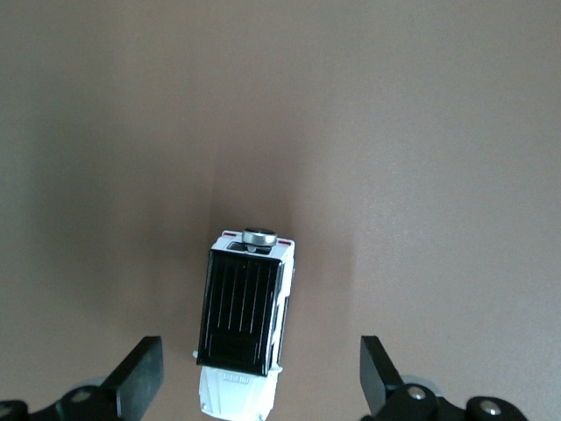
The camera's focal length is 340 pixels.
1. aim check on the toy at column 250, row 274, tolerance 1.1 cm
no
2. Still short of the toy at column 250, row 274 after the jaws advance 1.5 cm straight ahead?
yes
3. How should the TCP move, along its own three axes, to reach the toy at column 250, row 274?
left by 0.9 cm, then up by 2.5 cm, then forward by 3.3 cm
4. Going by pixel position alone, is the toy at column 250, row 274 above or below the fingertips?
above
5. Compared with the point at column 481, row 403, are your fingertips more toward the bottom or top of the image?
top
